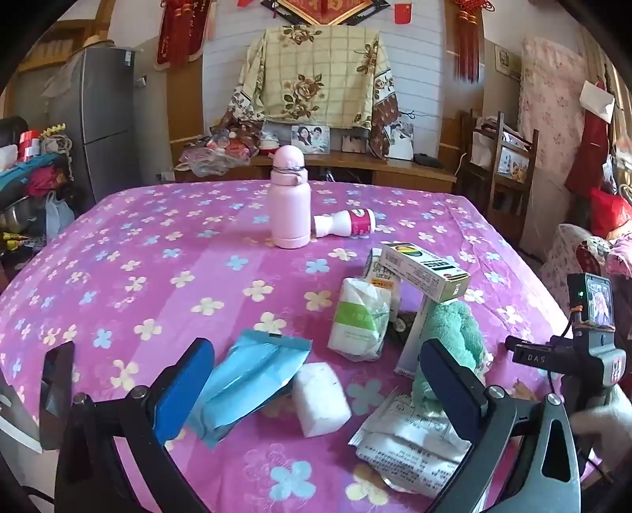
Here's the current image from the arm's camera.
**how far away is the surface at x=239, y=106 from the camera in this shot
No need to be exact. Answer in a sentence.**
Seen from the camera, the surface at x=239, y=106 lies at a depth of 1.19 m.

**Of the surface at x=402, y=84 and the surface at x=115, y=323, which one is farther from the camera? Answer in a sentence.**
Given the surface at x=115, y=323 and the surface at x=402, y=84, the farther one from the lens is the surface at x=402, y=84.

**How far into the scene is the surface at x=280, y=329, counting from the camera? No need to be exact. Answer in a sentence.**
The surface at x=280, y=329 is at a depth of 0.27 m.

**Which of the surface at x=316, y=478 and the surface at x=416, y=204 is at the front, depth-wise? Answer in a sentence.**
The nearer to the camera, of the surface at x=316, y=478 and the surface at x=416, y=204, is the surface at x=316, y=478.

**Depth reading at the surface at x=184, y=378? No need to be exact. Answer in a sentence.**
The camera's distance to the surface at x=184, y=378 comes out to 0.08 m.

